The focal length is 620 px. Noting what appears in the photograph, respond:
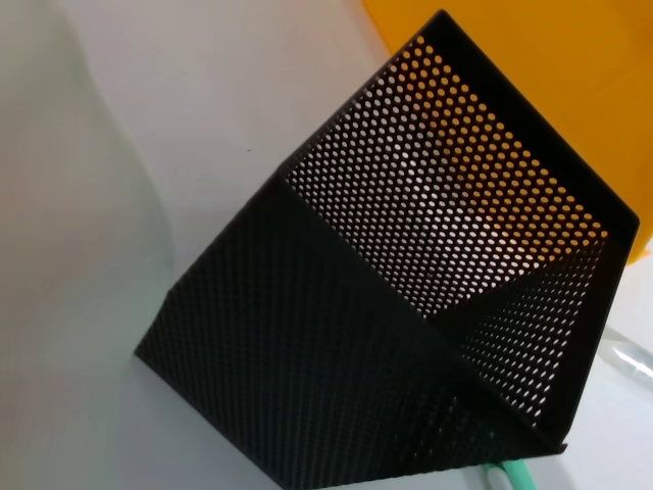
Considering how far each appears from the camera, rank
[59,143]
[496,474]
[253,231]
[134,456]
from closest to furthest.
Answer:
1. [253,231]
2. [134,456]
3. [59,143]
4. [496,474]

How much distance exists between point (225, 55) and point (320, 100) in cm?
4.4

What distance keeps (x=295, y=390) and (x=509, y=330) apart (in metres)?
0.056

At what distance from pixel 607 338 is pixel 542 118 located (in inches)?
7.21

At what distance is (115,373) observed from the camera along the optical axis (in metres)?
0.187

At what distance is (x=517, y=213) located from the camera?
17.0cm

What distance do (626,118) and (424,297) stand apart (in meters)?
0.097

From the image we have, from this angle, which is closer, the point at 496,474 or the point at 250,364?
the point at 250,364

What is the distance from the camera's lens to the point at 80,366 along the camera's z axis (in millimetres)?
184

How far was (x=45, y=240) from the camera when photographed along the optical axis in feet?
0.632

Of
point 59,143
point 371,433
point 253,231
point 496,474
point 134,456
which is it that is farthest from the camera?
point 496,474

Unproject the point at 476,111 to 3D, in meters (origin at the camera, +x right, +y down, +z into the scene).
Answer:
(0.040, -0.035, 0.159)

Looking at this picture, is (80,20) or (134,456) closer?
(134,456)

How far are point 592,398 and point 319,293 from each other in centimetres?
20.9

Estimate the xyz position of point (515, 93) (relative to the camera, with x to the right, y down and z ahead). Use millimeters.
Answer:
(47, -37, 148)

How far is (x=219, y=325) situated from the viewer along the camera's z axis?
0.147m

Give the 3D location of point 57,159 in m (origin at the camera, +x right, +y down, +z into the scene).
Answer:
(-0.085, -0.029, 0.205)

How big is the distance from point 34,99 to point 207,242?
7.4cm

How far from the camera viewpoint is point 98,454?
0.177 metres

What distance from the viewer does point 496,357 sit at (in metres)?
0.150

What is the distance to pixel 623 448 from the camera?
0.907ft

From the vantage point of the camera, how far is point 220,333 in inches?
5.89

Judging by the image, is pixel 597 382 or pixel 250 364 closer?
pixel 250 364
